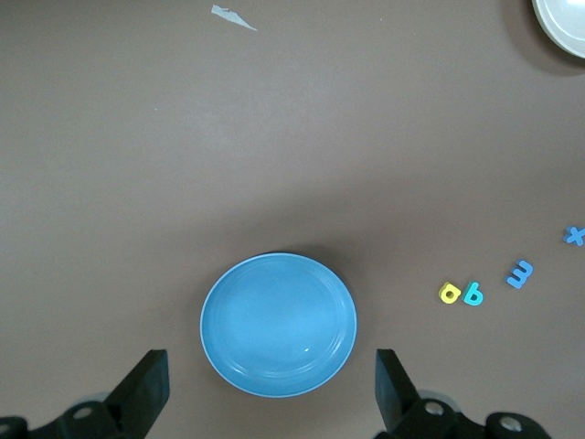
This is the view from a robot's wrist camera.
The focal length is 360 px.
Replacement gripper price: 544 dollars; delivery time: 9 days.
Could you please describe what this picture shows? The picture shows a blue plate on a plain greyish-brown surface between two dark gripper fingers, with a few small colourful letter-shaped pieces to the right, part of a white round dish in the top right corner and a small pale scrap near the top.
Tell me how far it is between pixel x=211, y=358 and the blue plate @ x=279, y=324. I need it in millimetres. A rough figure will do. approx 95 mm
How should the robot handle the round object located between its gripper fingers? It should grip the object gently by its rim and keep it level while lifting.
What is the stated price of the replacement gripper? The stated price of the replacement gripper is 544 dollars.
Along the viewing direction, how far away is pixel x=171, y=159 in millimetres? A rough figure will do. Pixel x=171, y=159 sits about 423 mm away.
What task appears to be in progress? Possibly picking up a plate.
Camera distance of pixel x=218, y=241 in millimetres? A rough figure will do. Close to 446 mm.
